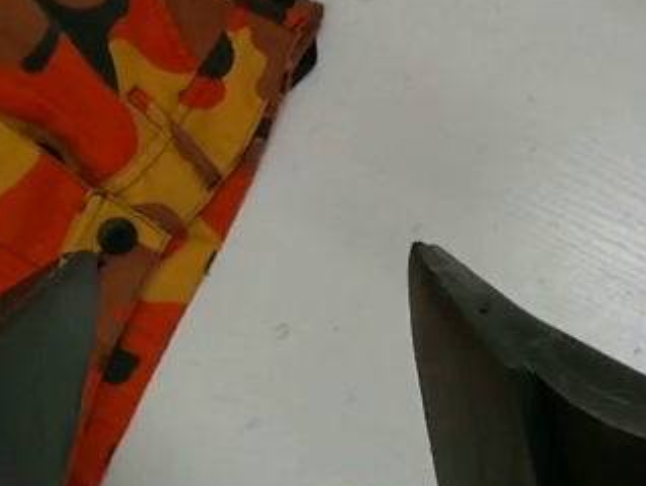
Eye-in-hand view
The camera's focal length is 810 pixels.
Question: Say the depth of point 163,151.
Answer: 398 mm

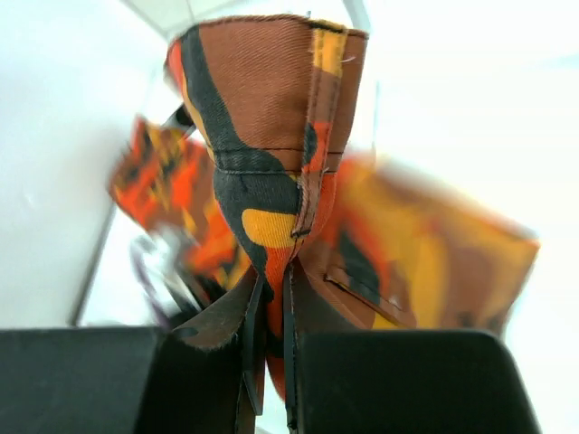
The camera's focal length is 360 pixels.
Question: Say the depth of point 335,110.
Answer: 107 mm

